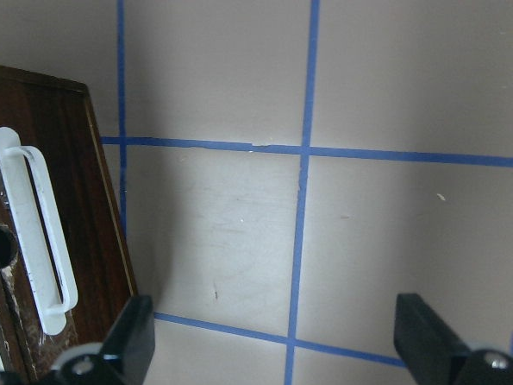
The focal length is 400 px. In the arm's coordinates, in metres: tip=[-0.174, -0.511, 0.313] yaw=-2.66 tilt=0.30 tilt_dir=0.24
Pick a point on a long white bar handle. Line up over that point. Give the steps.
Long white bar handle: at (11, 154)
Going straight down, the gripper lands at: (340, 202)
Offset right in the image ≈ -0.286 m
Offset up in the image ≈ 0.060 m
Image right, in the arm's axes = (cos(yaw), sin(yaw)) = (cos(-2.66), sin(-2.66)) = (-0.886, -0.463)
Image up, in the arm's axes = (-sin(yaw), cos(yaw)) = (0.463, -0.886)
Move = offset right · image right + offset up · image up = -0.286 · (-0.886, -0.463) + 0.060 · (0.463, -0.886) = (0.281, 0.079) m
New position = tip + move = (-0.174, -0.511) + (0.281, 0.079) = (0.107, -0.432) m
Length of the move = √(0.281² + 0.079²) = 0.292 m
Lined up to begin with (within 0.02 m)? 0.292 ≥ 0.02, so no
